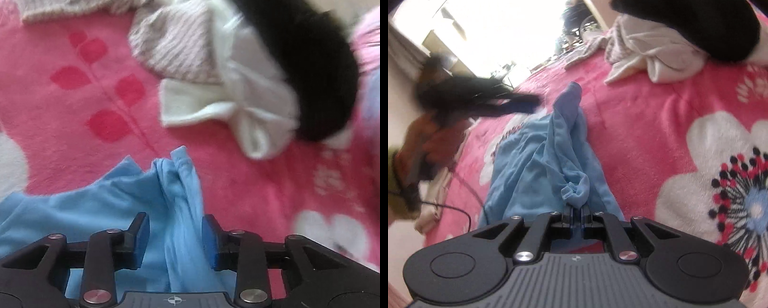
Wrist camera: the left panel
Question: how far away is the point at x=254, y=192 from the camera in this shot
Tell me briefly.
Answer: Roughly 31.4 cm from the viewpoint.

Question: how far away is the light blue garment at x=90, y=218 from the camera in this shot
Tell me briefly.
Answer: Roughly 17.9 cm from the viewpoint.

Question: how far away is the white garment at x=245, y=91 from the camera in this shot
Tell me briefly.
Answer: Roughly 32.0 cm from the viewpoint.

